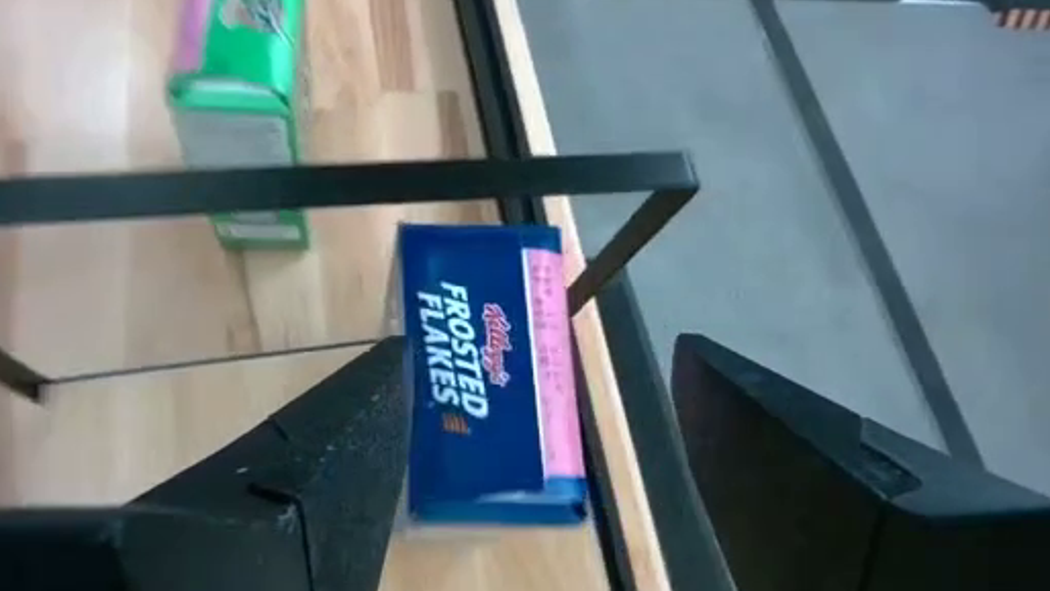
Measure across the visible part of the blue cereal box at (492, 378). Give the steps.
Physical size ≈ 6.9 cm
Edge pixels: (485, 226), (499, 524)
Apparent size = sqrt((499 - 485)^2 + (524 - 226)^2) = 298 px
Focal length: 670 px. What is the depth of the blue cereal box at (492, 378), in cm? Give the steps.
Distance = focal length * physical size / apparent size = 670 * 6.9 / 298 = 15.5 cm
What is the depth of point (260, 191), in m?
0.146
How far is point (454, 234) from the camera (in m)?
0.165
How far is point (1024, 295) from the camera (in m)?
1.594
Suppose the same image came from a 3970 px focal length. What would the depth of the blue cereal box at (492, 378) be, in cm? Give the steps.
Distance = focal length * physical size / apparent size = 3970 * 6.9 / 298 = 91.9 cm
